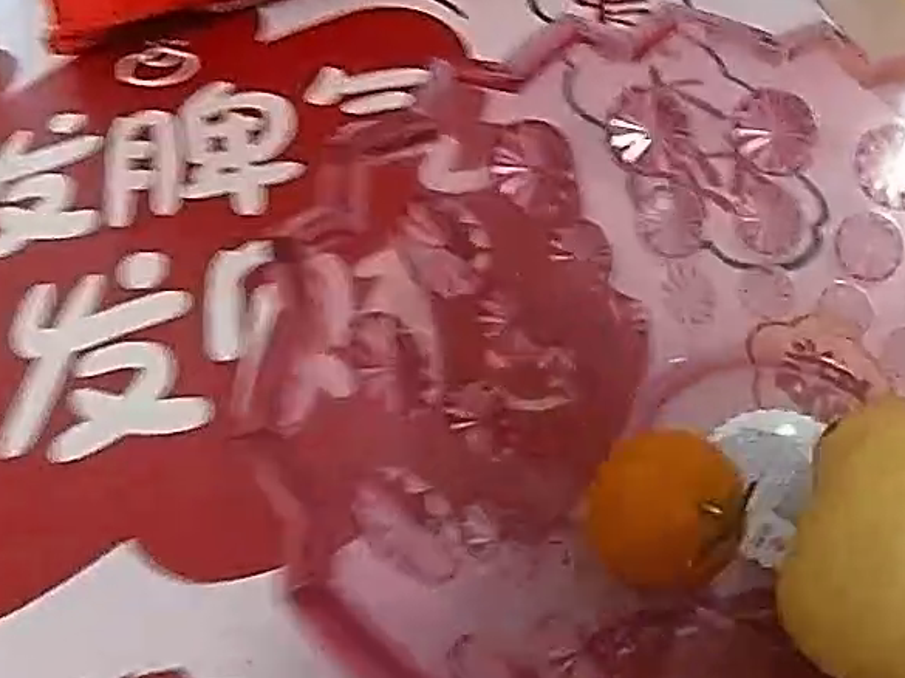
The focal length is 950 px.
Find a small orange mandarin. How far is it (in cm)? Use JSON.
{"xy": [662, 510], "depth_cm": 22.4}
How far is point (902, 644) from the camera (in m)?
0.19
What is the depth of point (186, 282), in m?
0.29
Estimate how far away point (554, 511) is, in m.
0.25
